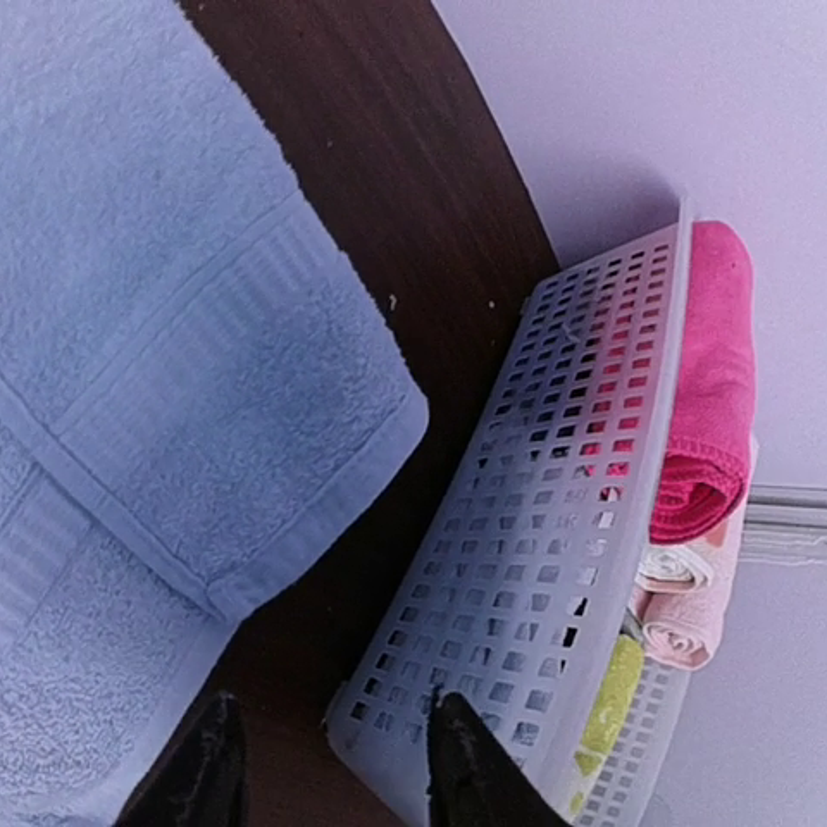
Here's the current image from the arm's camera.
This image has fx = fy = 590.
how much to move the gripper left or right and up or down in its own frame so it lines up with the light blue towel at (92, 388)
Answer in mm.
The gripper should go 64 mm left and 34 mm up.

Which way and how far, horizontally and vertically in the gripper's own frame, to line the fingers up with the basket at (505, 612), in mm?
To center the basket at (505, 612) on the tool axis, the gripper moves 56 mm right and 46 mm down.

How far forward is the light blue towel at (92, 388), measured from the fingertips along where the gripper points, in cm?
7.2 cm ahead.

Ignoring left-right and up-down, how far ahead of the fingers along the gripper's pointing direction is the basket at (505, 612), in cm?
Around 7.5 cm forward.

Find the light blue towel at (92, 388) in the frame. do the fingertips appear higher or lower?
The fingertips are lower in the frame.

